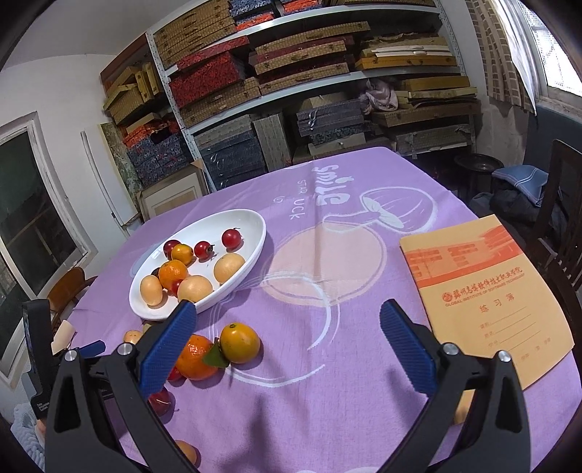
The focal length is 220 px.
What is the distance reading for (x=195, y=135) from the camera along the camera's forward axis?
1.283 metres

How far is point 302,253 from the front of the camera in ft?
0.987

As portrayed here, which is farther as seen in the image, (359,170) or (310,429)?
(359,170)

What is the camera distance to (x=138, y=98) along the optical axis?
1.115m

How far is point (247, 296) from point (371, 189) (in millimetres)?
295

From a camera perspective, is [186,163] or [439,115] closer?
[439,115]

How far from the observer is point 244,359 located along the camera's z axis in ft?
0.571

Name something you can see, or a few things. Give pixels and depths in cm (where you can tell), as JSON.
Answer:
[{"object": "tangerine", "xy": [196, 357], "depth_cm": 16.4}, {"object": "dark chair", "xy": [550, 189]}, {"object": "orange exercise book", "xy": [484, 302]}, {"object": "small orange", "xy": [240, 343], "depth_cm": 17.4}]

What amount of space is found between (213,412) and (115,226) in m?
1.646

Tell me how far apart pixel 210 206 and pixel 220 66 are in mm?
913

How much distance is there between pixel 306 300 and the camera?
0.753 feet

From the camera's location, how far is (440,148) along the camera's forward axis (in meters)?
1.038

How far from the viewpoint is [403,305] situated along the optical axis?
18.4 cm

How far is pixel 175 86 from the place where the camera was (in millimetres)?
977

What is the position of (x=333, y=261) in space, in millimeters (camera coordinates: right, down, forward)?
(55, 27, 266)

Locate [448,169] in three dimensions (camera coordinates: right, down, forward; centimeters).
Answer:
(100.3, -43.3, 107.6)

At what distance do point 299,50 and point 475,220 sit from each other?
1.234 metres

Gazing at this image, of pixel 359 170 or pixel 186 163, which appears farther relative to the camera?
pixel 186 163
